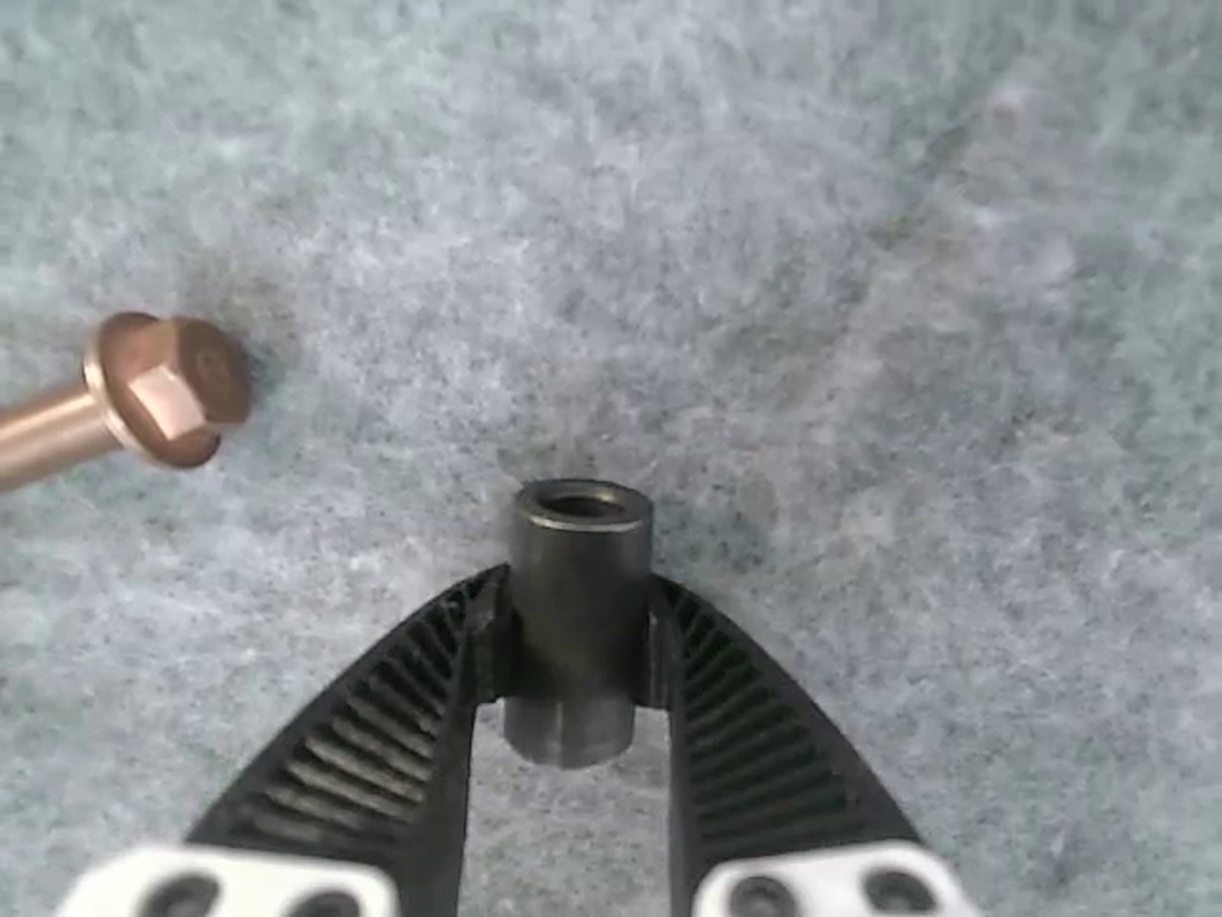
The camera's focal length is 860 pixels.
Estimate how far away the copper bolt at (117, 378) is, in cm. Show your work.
Real size ~ 1.5 cm
Edge pixels: (110, 318), (126, 447)
Size in the image = sqrt((126 - 110)**2 + (447 - 318)**2) = 130 px
Distance from the camera = focal length * real size / size in the image = 860 * 1.5 / 130 = 9.9 cm
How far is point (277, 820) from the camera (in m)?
0.08
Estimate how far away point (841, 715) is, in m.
0.13
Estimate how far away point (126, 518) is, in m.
0.12
